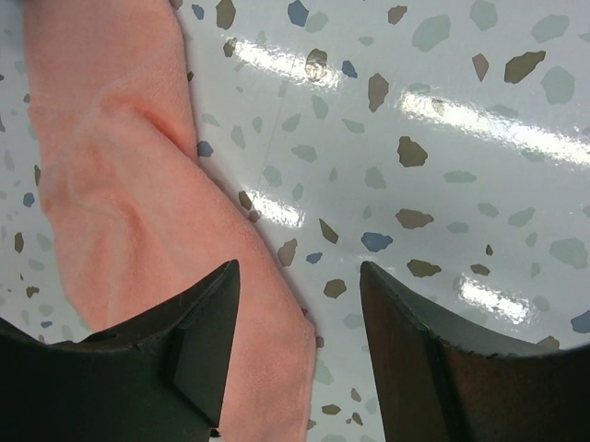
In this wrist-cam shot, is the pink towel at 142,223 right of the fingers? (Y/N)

N

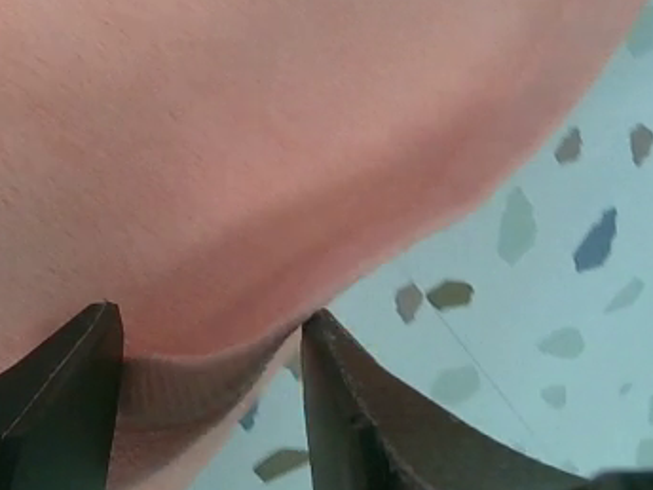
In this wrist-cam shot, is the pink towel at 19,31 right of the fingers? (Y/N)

N

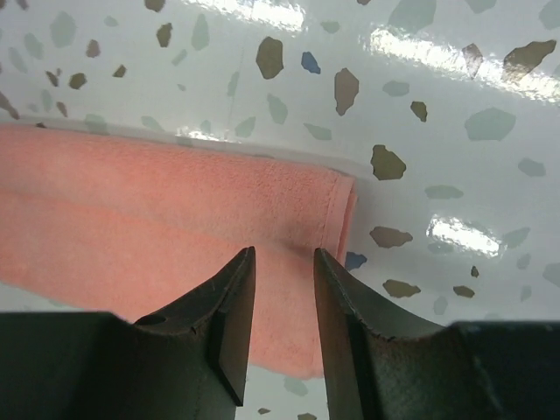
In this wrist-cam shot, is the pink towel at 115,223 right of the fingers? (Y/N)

N

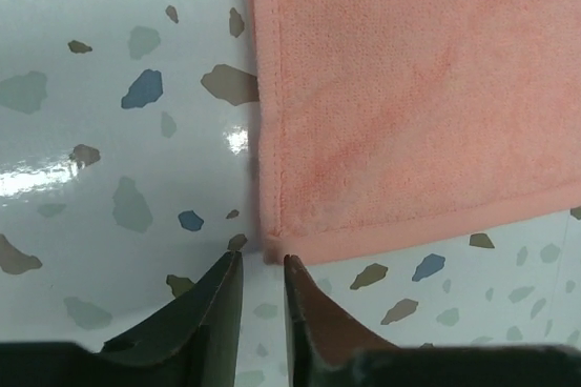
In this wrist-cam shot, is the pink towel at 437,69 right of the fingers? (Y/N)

Y

